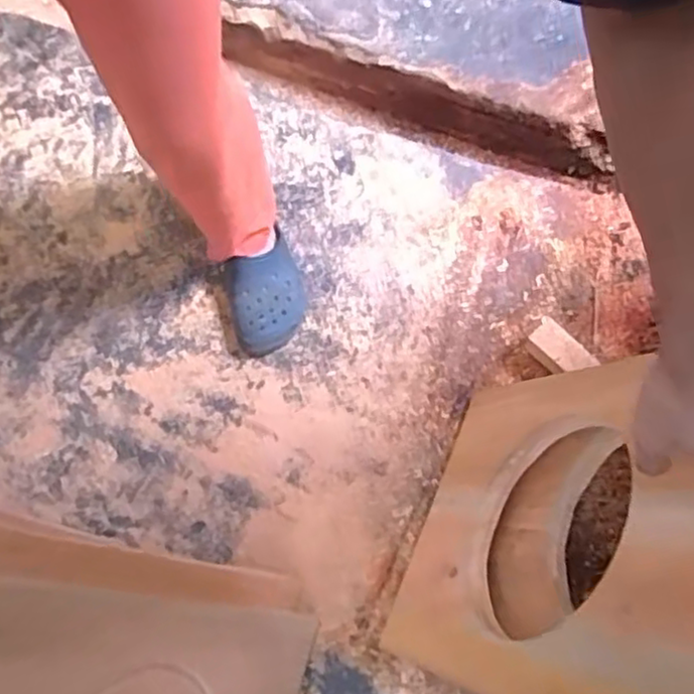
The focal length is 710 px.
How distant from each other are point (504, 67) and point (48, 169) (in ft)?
2.618

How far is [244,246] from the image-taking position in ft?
3.393

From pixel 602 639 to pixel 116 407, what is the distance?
756 mm

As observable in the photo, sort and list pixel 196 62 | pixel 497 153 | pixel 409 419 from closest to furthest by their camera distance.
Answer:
1. pixel 196 62
2. pixel 409 419
3. pixel 497 153

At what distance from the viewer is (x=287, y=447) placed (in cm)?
103.6

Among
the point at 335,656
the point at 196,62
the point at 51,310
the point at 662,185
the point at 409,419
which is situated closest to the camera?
the point at 662,185

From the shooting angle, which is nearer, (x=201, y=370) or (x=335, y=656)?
(x=335, y=656)

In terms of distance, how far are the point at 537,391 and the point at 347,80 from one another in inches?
28.57

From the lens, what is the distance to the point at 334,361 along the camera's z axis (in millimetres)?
1078

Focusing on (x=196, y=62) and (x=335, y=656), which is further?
(x=335, y=656)

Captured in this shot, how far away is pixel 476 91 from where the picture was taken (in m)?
1.248

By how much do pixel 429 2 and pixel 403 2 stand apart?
0.049 metres

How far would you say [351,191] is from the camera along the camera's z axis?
118.8cm

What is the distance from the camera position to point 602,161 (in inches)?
50.31

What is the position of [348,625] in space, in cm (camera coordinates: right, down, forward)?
(0.3, 36.9, 94.0)

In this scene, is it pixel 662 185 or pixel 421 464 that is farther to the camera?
pixel 421 464

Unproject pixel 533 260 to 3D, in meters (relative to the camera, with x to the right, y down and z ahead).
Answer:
(0.297, -0.137, 1.105)

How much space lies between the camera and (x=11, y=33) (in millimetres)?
1339

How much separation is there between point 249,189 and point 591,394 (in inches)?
20.80

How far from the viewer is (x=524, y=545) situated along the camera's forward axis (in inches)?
33.41

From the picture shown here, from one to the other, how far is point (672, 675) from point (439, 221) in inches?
30.84

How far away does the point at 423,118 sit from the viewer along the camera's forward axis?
135.9 cm

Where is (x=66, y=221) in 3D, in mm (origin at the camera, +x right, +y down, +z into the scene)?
(-448, -203, 1190)
